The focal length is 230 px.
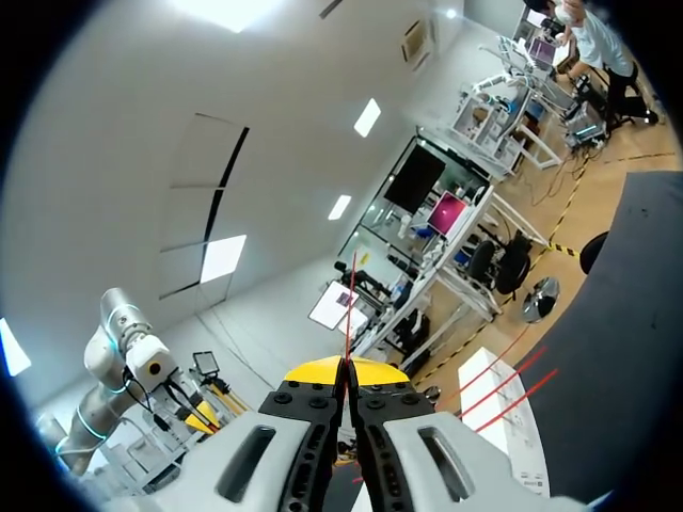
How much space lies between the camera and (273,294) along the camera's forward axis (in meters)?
3.76

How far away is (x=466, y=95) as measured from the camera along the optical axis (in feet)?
10.04

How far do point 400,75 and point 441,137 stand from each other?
5.353 ft

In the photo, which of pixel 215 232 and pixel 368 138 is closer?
pixel 215 232

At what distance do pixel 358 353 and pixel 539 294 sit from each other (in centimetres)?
178.6

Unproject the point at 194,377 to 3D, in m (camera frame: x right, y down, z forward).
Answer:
(-1.274, 0.974, 1.377)

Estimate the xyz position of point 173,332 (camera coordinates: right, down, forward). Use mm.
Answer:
(-2127, 877, 2050)

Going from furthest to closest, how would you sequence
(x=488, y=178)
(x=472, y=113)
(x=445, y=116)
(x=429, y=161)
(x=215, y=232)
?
1. (x=488, y=178)
2. (x=445, y=116)
3. (x=472, y=113)
4. (x=215, y=232)
5. (x=429, y=161)

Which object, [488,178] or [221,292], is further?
[488,178]

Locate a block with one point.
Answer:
(512,428)

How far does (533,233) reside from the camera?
1.68 metres

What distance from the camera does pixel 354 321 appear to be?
256.9cm

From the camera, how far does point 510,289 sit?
113.2 cm

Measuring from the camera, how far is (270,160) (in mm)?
2092

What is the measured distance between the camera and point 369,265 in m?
5.99

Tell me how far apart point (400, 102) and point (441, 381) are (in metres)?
4.51

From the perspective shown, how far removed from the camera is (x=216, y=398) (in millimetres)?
1396

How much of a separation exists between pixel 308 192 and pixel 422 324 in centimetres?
257.5
